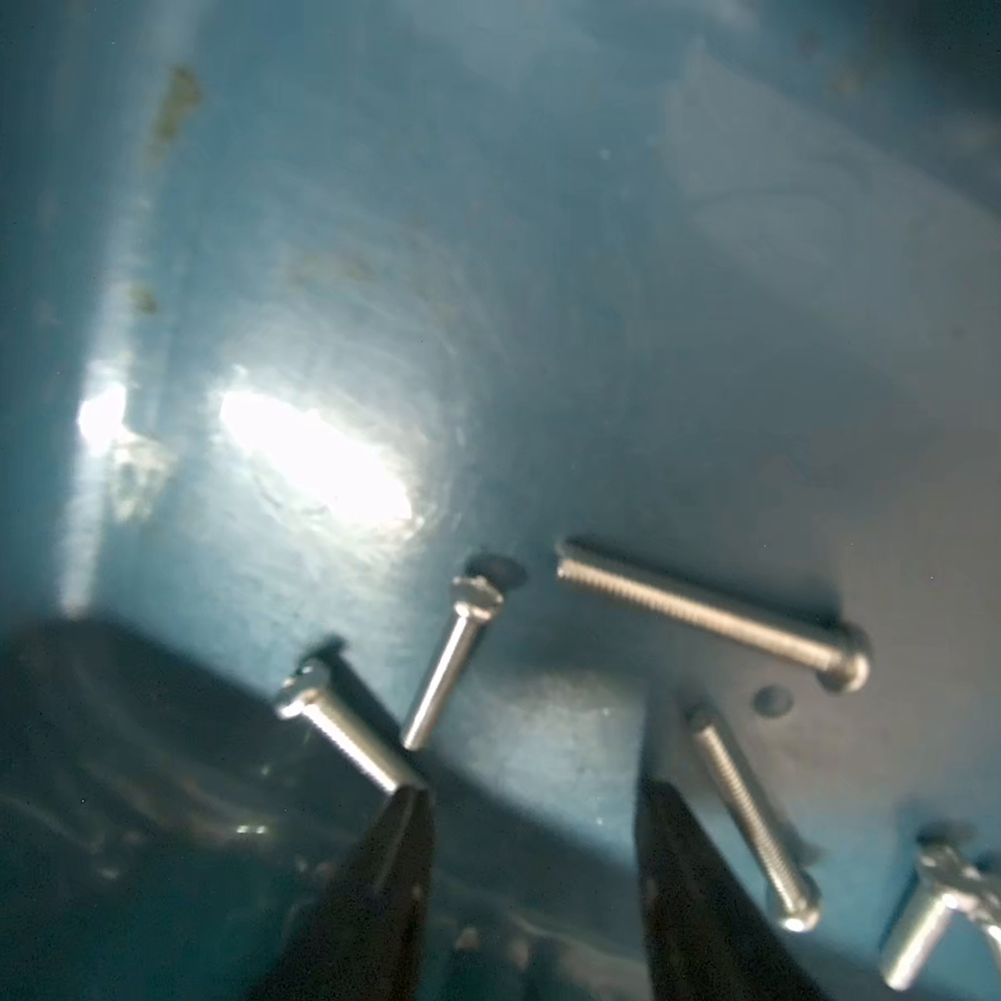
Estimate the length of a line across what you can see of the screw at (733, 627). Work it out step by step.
Physical span ≈ 4.9 cm
Edge pixels: (557, 574), (870, 668)
Span in the image = √((870 − 557)² + (668 − 574)²) = 327 px
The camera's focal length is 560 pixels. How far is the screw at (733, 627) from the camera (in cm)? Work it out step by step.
Distance from the camera = focal length × physical span ÷ span in the image = 560 × 4.9 ÷ 327 = 8.4 cm
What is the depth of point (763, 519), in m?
0.076
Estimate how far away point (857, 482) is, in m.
0.074
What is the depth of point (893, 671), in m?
0.084
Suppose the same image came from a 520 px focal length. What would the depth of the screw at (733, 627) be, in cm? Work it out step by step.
Distance from the camera = focal length × physical span ÷ span in the image = 520 × 4.9 ÷ 327 = 7.8 cm
